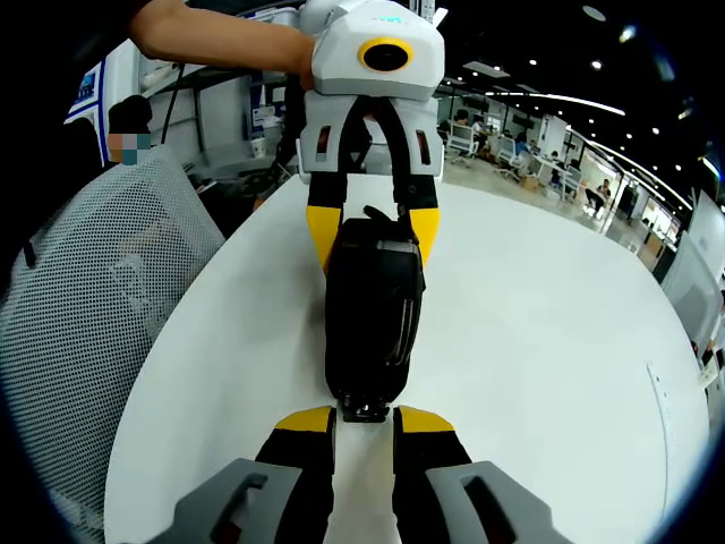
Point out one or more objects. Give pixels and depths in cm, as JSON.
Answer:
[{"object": "case", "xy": [374, 307], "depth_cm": 10.6}, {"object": "small blade hook", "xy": [365, 409], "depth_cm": 12.1}]

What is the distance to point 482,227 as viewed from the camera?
32.2 cm

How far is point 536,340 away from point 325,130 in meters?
0.238

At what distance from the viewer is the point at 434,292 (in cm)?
21.1

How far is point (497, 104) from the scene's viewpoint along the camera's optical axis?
3391 millimetres

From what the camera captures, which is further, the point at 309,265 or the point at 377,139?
the point at 377,139

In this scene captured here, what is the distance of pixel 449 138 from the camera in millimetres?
3836

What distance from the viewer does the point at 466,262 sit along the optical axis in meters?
0.250

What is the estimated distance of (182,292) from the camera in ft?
0.679

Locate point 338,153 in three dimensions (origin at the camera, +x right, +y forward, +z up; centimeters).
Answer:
(-1.7, 12.9, 8.3)

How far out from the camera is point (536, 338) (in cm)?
17.7

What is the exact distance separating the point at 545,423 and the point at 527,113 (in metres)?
6.018

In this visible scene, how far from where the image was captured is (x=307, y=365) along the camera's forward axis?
15.3 centimetres

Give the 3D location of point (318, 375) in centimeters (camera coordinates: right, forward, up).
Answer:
(-3.1, 14.9, -5.7)

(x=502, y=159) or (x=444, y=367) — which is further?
(x=502, y=159)

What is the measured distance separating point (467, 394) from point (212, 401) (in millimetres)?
172

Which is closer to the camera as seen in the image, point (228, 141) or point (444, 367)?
point (444, 367)

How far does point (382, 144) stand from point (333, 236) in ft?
3.544
